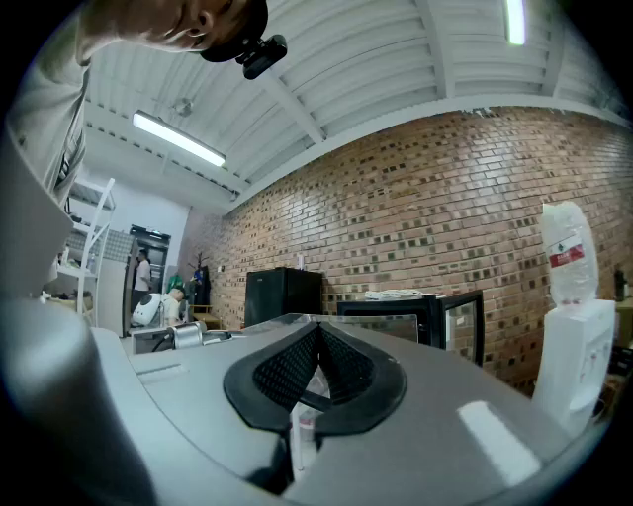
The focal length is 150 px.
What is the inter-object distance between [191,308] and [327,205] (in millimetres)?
2841

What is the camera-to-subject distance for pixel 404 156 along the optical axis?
0.97 m

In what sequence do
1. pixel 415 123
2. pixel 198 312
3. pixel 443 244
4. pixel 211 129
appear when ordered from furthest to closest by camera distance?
pixel 198 312 > pixel 211 129 > pixel 415 123 > pixel 443 244

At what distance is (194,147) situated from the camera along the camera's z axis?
1164mm

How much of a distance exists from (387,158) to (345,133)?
658 millimetres

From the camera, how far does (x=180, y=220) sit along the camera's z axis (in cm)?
337.3

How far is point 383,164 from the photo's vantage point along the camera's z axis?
105.4 cm

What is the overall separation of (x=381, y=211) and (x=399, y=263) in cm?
38.0

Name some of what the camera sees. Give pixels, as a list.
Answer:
- thin pane (303,424)

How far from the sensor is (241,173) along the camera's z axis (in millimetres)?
2274

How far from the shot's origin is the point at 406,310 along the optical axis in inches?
18.04

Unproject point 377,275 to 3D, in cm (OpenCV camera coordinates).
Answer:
(38.2, 17.1, 91.2)

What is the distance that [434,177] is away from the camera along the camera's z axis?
0.81 m

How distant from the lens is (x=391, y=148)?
3.410 ft

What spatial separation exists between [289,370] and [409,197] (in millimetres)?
1127

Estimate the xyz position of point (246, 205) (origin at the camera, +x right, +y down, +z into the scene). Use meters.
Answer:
(-1.128, -0.696, 2.186)

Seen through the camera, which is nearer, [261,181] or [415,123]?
[415,123]

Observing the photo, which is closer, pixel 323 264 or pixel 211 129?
pixel 323 264
